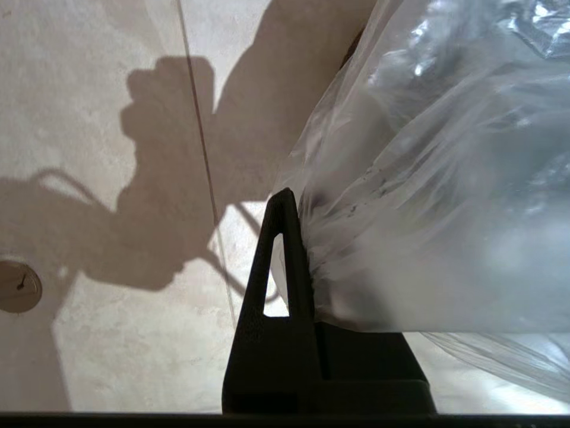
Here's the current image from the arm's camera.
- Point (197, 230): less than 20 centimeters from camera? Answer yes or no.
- no
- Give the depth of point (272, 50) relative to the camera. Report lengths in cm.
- Around 36.5 centimeters.
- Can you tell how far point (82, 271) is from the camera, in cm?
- It's 38.8 centimeters away.
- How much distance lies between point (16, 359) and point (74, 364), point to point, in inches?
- That's roughly 2.5 inches.
